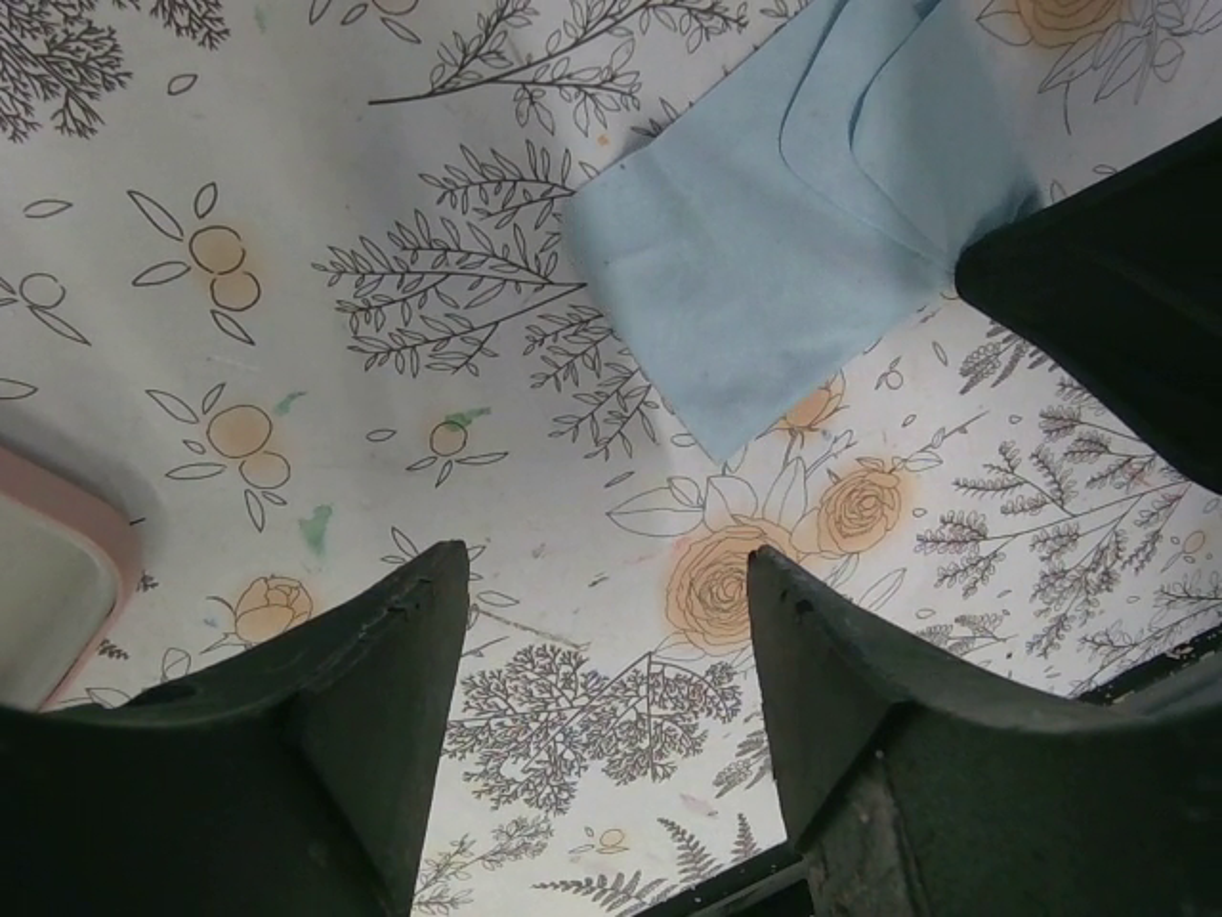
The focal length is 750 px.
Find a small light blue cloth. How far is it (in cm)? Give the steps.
Position in the image: (812, 201)
Opposite edges: (626, 342), (981, 64)
Size in the image = √((981 - 626)² + (342 - 64)²) = 451 px
Physical size ≈ 10.4 cm
Depth = focal length × physical size / size in the image = 750 × 10.4 / 451 = 17.3 cm
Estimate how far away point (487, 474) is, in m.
0.174
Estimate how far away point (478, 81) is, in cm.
14.4
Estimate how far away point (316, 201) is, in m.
0.144
